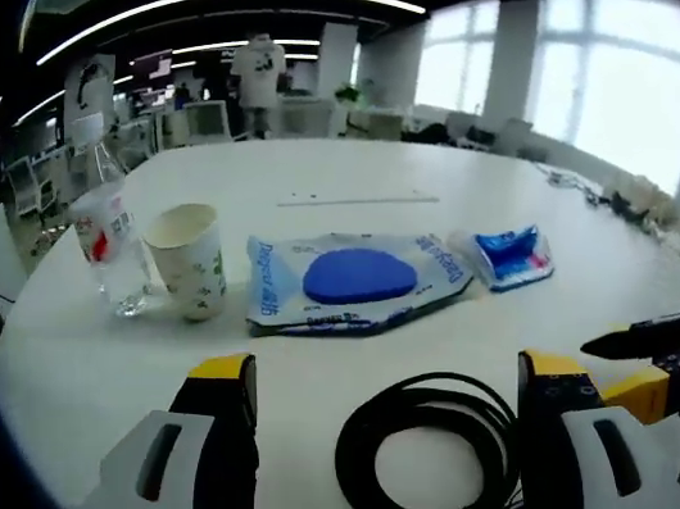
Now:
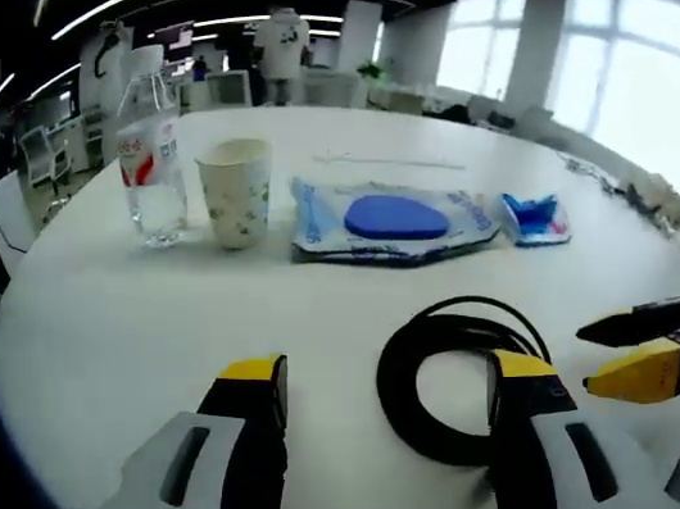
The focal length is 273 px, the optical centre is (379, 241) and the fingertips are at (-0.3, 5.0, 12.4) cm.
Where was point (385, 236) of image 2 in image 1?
[345, 301]
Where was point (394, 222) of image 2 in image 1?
[355, 282]
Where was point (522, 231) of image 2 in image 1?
[498, 274]
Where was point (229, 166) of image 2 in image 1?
[172, 248]
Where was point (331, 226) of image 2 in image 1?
[289, 291]
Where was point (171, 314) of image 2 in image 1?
[140, 391]
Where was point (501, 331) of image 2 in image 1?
[470, 403]
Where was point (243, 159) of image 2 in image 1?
[185, 240]
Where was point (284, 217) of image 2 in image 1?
[244, 280]
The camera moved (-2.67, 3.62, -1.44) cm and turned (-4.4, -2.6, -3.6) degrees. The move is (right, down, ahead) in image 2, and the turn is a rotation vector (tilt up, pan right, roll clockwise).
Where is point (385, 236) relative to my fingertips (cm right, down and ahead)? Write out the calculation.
In image 1: (345, 301)
Lens distortion: small
Without the rotation = (345, 301) rotated by (4.4, 2.6, 3.6) degrees = (355, 277)
Parallax in y = 277 - 236 = 41 px
Pixels from centre = 277 - 241 = 36 px
Depth = (focal length · move down - pixels from centre · move ahead) / parallax = (273 · 3.62 - 36 · (-1.44)) / 41 = (988.26 - (-51.84)) / 41 = 1040.1 / 41 = 25.4 cm
Right of the camera = (x - centre x) · depth / focal length = (385 - 379) · 25.4 / 273 = 0.6 cm
Down from the camera = (y - centre y) · depth / focal length = (236 - 241) · 25.4 / 273 = -0.5 cm
From the fingertips = (right, down, depth) - fingertips = (0.6, -0.5, 25.4) - (-0.3, 5.0, 12.4) = (0.9, -5.5, 13.0) cm
Would closing now pinch that exact spot? no
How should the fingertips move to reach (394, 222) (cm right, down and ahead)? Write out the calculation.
In image 1: (355, 282)
Lens distortion: small
Without the rotation = (355, 282) rotated by (4.4, 2.6, 3.6) degrees = (366, 260)
Parallax in y = 260 - 222 = 38 px
Pixels from centre = 260 - 241 = 19 px
Depth = (focal length · move down - pixels from centre · move ahead) / parallax = (273 · 3.62 - 19 · (-1.44)) / 38 = (988.26 - (-27.36)) / 38 = 1015.62 / 38 = 26.7 cm
Right of the camera = (x - centre x) · depth / focal length = (394 - 379) · 26.7 / 273 = 1.5 cm
Down from the camera = (y - centre y) · depth / focal length = (222 - 241) · 26.7 / 273 = -1.9 cm
From the fingertips = (right, down, depth) - fingertips = (1.5, -1.9, 26.7) - (-0.3, 5.0, 12.4) = (1.8, -6.9, 14.3) cm
Would closing now pinch that exact spot? no
